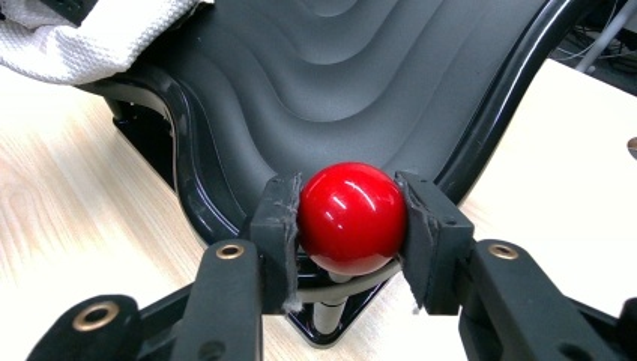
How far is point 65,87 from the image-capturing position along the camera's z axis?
33.2 centimetres

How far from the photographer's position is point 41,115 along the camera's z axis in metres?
0.307

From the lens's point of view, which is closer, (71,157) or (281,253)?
(281,253)

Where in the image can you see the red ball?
(350, 217)

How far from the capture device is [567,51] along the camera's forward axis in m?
1.539

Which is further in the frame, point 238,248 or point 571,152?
point 571,152

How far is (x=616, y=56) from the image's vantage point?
149.4cm

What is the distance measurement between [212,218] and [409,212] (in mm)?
68

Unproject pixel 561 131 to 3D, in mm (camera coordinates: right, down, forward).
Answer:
(242, -48, 322)

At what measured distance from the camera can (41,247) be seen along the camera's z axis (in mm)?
229

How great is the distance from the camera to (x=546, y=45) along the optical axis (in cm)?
10.8

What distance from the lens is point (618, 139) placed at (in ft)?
1.049

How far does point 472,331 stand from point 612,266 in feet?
0.822

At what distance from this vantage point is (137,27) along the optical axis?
0.567 feet

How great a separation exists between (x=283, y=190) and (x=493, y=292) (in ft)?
0.184

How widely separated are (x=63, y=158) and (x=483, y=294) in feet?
1.086

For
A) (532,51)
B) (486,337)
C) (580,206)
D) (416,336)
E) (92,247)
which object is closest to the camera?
(486,337)

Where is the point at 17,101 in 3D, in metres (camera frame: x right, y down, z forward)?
(-0.294, -0.077, 0.317)
